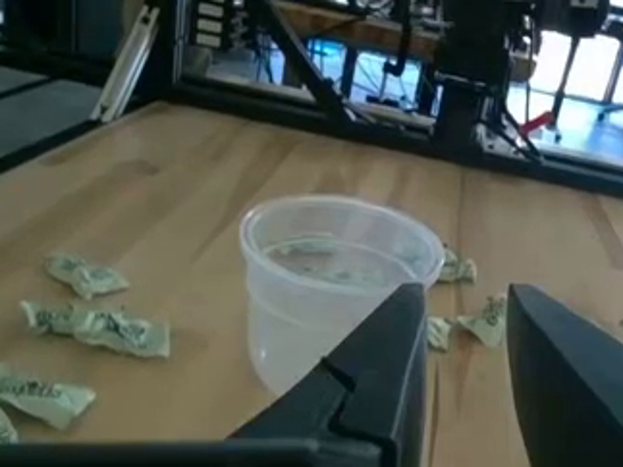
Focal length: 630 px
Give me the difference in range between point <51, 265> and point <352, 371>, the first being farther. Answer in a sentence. I'd say 13.9 in.
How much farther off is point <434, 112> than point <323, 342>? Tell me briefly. 19.4 in farther.
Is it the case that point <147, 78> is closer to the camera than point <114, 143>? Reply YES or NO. NO
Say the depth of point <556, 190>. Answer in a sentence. It's 27.6 in away.
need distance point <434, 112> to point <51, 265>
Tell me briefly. Best guess: 20.4 in.
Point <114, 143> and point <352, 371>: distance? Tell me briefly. roughly 24.0 in
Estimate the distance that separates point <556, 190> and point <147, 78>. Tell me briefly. Estimated: 19.5 in.
